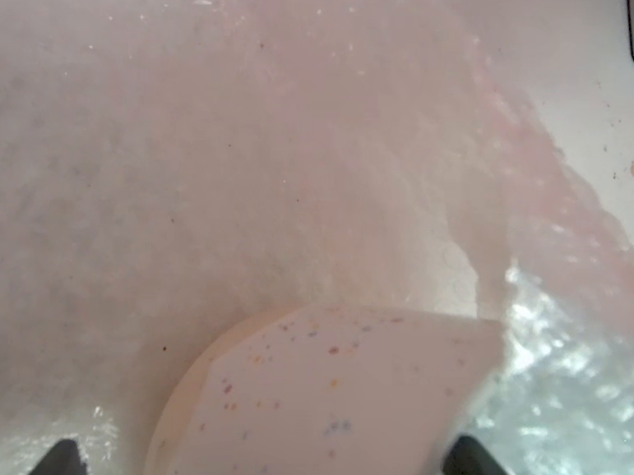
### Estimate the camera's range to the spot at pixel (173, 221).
The spot at pixel (173, 221) sits about 15.0 cm away.

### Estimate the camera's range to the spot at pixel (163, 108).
The spot at pixel (163, 108) sits about 14.8 cm away.

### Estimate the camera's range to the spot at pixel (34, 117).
The spot at pixel (34, 117) sits about 12.8 cm away.

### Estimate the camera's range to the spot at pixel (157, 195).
The spot at pixel (157, 195) sits about 14.8 cm away.

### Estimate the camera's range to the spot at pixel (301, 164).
The spot at pixel (301, 164) sits about 17.5 cm away.

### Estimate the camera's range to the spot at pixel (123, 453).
The spot at pixel (123, 453) sits about 14.3 cm away.

